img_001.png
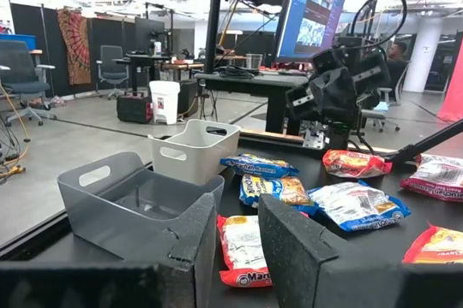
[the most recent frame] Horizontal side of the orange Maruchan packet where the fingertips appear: left
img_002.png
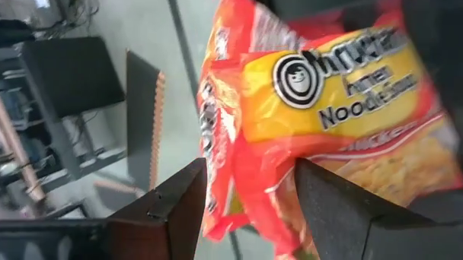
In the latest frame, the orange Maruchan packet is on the right.
